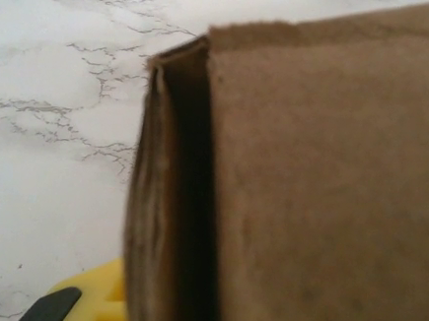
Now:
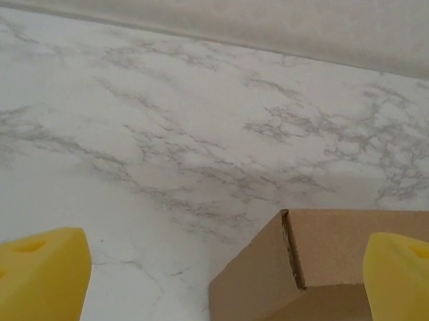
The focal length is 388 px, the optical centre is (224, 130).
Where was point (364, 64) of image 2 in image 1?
out of view
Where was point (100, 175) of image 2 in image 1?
[23, 141]
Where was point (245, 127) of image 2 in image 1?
out of view
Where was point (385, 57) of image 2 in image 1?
out of view
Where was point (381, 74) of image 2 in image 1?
out of view
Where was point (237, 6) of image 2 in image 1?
out of view
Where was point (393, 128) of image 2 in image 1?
out of view
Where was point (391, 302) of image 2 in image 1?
on the gripper
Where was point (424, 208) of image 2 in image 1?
out of view
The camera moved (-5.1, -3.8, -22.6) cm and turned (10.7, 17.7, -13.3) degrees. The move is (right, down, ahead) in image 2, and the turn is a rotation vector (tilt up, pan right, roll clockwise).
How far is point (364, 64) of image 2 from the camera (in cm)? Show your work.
Match in image 1: out of view, so can't triangulate
Depth ~ 72.9 cm
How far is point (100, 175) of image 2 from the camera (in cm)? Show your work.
Match in image 1: (23, 141)
Lens distortion: small
Corrected for the turn = (23, 141) rotated by (-10.7, -17.7, 13.3) degrees = (-174, 151)
Parallax in x = -174 - 100 = -274 px
Pixels from centre = -174 - 224 = -398 px
Depth = (focal length * move right - pixels from centre * move ahead) / parallax = (388 * (-5.1) - (-398) * (-22.6)) / (-274) = (-1978.8 - 8994.8) / (-274) = -10973.6 / (-274) = 40.0 cm
